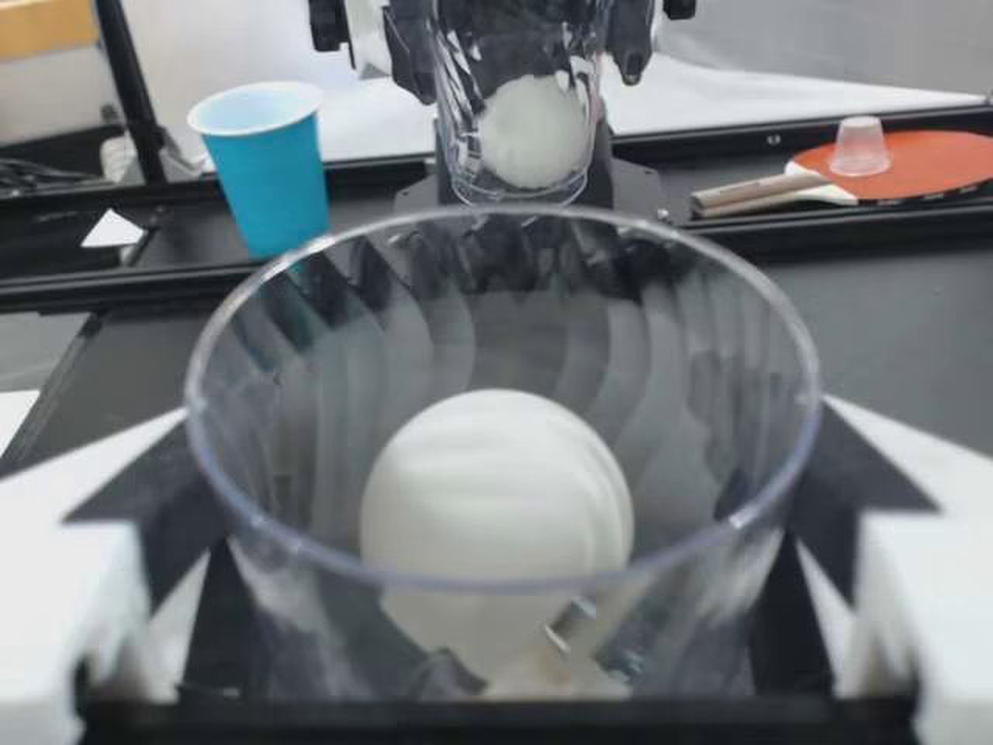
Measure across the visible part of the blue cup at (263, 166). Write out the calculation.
Real size ≈ 7.5 cm
Endpoints: (222, 186), (317, 142)
Apparent size = √((317 - 222)² + (186 - 142)²) = 105 px
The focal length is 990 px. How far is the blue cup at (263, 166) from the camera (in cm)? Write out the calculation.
Distance = focal length × real size / apparent size = 990 × 7.5 / 105 = 70.7 cm
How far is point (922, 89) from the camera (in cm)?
88.1
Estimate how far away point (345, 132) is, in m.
0.95
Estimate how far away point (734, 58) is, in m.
0.95
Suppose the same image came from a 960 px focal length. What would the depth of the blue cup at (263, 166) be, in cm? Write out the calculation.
Distance = focal length × real size / apparent size = 960 × 7.5 / 105 = 68.6 cm
